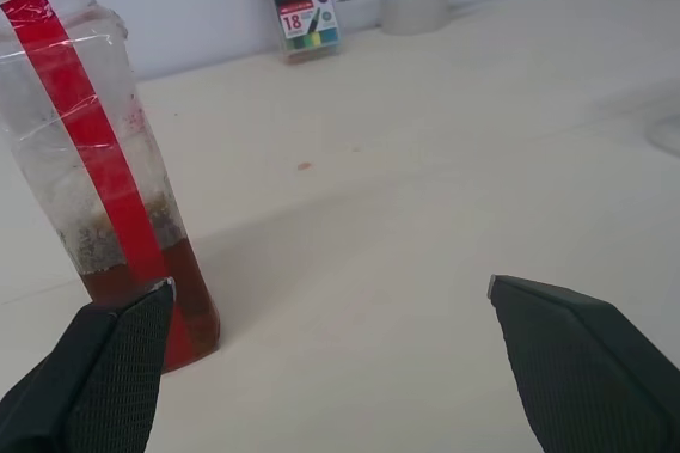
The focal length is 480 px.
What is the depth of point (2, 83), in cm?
13.5
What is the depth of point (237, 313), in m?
0.224
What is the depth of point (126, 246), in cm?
16.7
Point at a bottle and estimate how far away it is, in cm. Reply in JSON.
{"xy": [47, 59], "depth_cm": 13.5}
